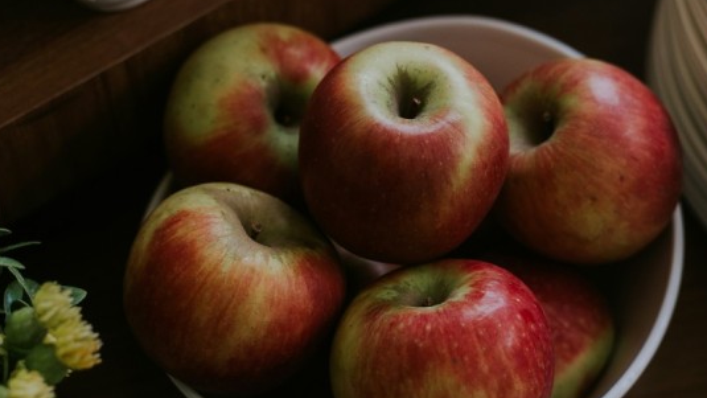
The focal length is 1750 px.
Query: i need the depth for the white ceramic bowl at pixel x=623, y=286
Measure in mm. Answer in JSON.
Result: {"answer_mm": 721}
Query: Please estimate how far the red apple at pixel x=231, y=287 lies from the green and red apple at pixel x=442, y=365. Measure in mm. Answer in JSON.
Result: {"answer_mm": 80}
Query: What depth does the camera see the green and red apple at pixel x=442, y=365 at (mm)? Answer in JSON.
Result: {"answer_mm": 606}
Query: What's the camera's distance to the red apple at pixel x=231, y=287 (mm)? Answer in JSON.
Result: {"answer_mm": 619}
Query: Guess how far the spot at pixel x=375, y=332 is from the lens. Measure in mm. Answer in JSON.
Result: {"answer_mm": 618}
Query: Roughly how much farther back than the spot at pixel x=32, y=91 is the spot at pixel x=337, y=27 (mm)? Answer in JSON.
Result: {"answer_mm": 100}
